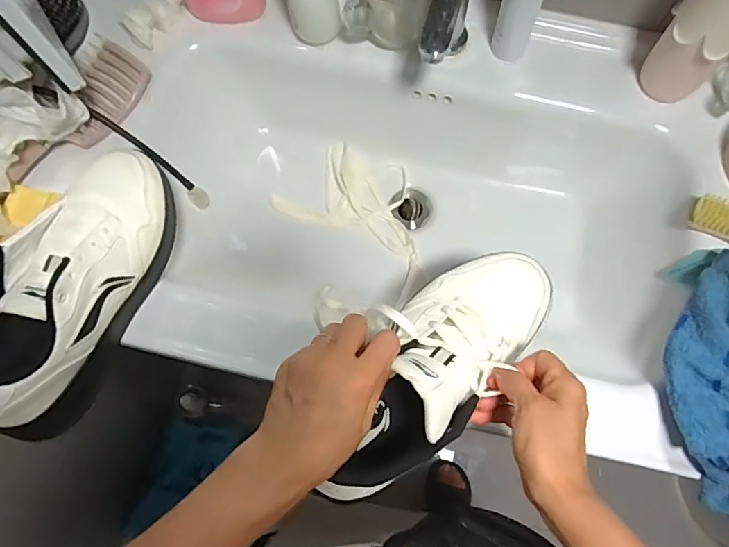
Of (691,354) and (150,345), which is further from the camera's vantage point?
(150,345)

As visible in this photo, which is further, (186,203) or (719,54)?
(186,203)

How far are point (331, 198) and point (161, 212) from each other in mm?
231

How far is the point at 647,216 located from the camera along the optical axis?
1.859 feet

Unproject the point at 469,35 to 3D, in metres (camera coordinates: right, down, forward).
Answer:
(0.130, -0.291, 0.590)

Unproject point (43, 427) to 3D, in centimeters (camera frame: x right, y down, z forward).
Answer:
(-27.1, 13.1, 43.9)

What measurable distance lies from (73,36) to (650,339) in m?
0.74

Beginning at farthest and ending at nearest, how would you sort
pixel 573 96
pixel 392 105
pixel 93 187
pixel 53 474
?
pixel 53 474 → pixel 392 105 → pixel 573 96 → pixel 93 187

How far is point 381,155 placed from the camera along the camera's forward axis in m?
0.68

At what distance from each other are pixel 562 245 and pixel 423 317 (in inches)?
11.89

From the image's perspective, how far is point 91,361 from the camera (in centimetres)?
45.8

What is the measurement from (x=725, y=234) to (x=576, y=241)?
0.537ft

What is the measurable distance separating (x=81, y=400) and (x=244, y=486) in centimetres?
23.1

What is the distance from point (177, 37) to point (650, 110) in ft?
1.90

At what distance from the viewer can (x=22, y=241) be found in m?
0.46

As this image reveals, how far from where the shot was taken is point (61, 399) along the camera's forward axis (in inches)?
17.38

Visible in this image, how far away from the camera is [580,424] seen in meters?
0.33

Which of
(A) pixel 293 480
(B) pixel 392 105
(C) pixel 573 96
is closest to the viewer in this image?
(A) pixel 293 480

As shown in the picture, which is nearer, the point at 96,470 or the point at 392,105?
the point at 392,105

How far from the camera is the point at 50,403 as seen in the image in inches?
17.04

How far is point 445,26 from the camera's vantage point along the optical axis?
0.48m

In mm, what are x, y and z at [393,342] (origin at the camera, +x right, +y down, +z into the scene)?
(22, 49, 347)

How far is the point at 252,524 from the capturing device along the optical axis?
0.997ft
